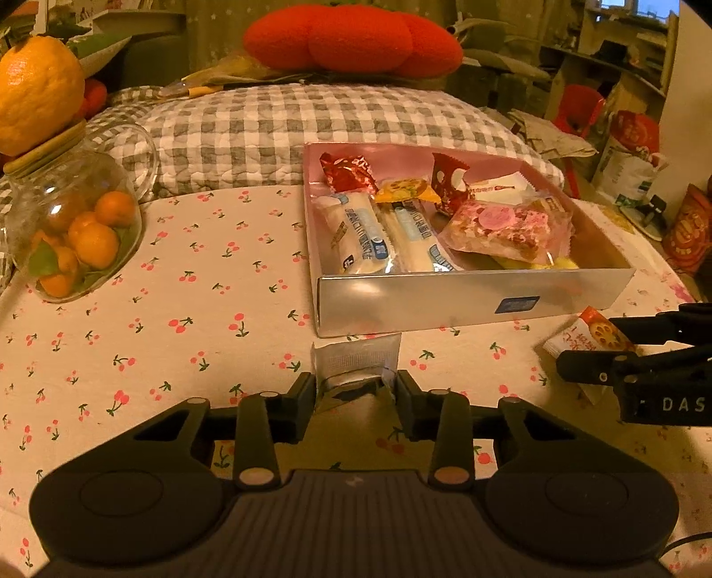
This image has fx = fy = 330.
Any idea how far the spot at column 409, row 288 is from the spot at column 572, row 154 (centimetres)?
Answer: approximately 122.8 centimetres
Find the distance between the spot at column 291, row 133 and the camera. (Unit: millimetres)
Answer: approximately 307 millimetres
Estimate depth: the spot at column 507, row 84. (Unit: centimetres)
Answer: approximately 152.6 centimetres
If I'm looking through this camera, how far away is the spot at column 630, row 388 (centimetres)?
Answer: approximately 10.0 centimetres
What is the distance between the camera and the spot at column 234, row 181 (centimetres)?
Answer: approximately 31.2 centimetres
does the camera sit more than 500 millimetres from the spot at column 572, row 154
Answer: yep
